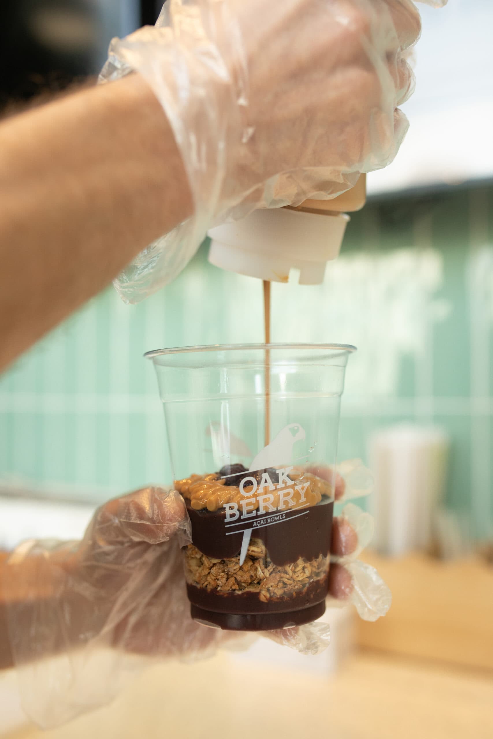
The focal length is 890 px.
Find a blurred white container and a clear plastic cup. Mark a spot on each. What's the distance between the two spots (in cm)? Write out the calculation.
Blurred white container: at (407, 485), depth ≈ 85.8 cm
Clear plastic cup: at (255, 477), depth ≈ 37.3 cm
Gap across the image ≈ 16.5 cm
Depth gap = 85.8 - 37.3 = 48.5 cm
Distance = √(gap across the image² + depth gap²) = √(16.5² + 48.5²) = 51.2 cm
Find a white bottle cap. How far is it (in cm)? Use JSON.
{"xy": [279, 244], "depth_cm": 40.7}
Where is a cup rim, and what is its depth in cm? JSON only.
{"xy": [247, 347], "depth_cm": 37.2}
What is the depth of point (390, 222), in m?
0.936
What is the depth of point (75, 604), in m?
0.515
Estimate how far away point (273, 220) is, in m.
0.404
